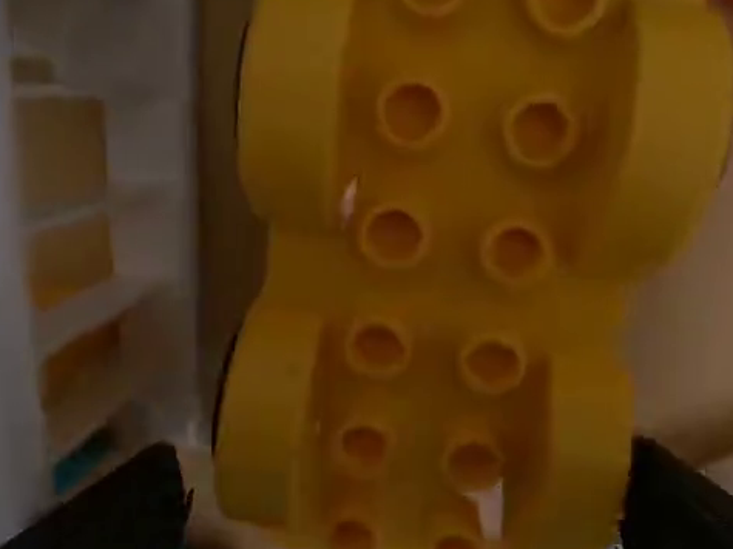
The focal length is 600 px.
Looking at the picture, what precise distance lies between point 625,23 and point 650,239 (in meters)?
0.024

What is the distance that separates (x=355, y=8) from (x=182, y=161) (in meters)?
0.046

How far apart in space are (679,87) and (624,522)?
6.3cm

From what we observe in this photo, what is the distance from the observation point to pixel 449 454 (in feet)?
0.249

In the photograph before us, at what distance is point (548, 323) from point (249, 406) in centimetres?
3.7

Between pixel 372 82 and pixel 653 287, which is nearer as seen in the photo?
pixel 372 82

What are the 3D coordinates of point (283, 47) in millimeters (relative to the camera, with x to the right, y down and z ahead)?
(-9, -23, 61)

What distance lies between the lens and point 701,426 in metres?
0.107

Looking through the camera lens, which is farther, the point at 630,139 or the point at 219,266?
the point at 219,266

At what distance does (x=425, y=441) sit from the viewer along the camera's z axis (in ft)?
0.256

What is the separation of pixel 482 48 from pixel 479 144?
11 mm

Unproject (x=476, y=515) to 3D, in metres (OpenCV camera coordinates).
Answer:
(0.014, 0.032, 0.079)

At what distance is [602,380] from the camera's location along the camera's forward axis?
0.072 m

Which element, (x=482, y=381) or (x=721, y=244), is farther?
(x=721, y=244)

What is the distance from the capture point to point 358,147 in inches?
2.73

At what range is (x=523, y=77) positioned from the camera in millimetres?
66

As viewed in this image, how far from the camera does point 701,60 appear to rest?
6.1 centimetres

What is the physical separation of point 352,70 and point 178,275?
0.174 feet

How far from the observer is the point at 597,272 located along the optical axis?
6.9 centimetres

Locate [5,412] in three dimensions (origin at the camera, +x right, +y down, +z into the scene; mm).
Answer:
(-37, 14, 64)

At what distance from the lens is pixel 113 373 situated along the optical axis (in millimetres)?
102
